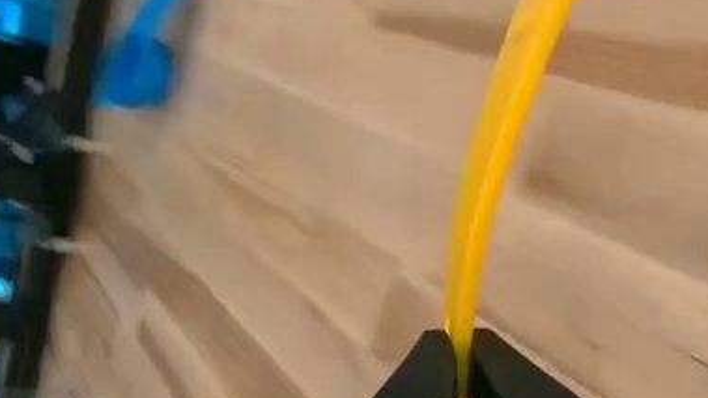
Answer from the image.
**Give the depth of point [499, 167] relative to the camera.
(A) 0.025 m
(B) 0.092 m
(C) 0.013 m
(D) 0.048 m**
(B)

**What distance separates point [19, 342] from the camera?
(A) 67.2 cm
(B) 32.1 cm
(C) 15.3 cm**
(A)

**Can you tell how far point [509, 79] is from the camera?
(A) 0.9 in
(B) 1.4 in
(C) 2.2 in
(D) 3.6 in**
(D)

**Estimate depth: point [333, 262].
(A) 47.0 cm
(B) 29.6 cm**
(B)

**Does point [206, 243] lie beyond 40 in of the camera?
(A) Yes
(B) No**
(B)

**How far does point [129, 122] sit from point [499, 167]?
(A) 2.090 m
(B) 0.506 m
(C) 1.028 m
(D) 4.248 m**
(B)

